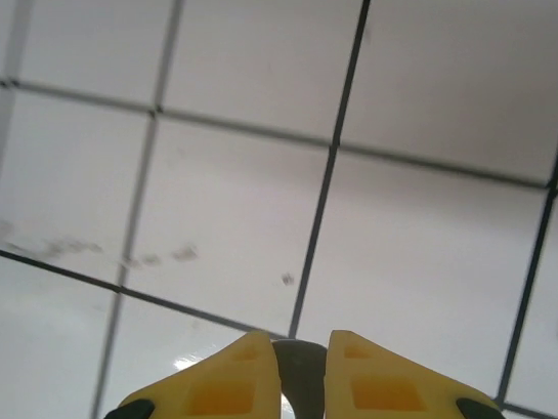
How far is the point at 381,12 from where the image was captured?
19.2 centimetres

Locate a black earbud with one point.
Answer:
(301, 371)

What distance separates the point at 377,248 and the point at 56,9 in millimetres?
226

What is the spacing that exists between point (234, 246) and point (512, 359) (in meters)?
0.141

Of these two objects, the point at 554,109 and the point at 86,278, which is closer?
the point at 554,109

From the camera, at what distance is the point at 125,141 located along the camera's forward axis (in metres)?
0.226

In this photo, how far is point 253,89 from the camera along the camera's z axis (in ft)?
0.681

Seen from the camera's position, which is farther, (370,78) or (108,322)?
(108,322)

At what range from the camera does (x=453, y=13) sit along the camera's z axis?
18.4 cm

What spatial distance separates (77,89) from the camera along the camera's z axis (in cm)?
23.4

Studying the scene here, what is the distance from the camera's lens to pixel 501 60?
179 millimetres

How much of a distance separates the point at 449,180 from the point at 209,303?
135 mm

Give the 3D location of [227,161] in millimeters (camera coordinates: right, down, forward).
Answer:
(-26, -25, 211)

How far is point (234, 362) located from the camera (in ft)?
0.252

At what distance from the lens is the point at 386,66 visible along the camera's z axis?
0.191 meters

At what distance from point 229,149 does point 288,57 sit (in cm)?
5.5

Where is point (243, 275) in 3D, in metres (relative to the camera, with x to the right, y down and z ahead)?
(-0.018, 0.034, 0.209)

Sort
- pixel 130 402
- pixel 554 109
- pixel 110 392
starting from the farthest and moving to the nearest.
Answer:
pixel 110 392 > pixel 554 109 > pixel 130 402
